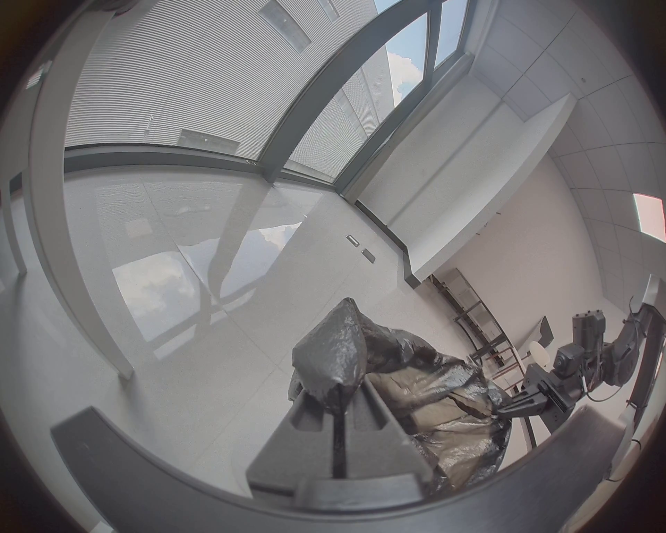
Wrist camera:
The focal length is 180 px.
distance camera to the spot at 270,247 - 2 ft
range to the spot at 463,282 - 7 ft
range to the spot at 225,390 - 1 ft
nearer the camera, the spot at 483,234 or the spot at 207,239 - The spot at 207,239
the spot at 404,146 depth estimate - 7 ft
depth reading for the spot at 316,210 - 4 ft
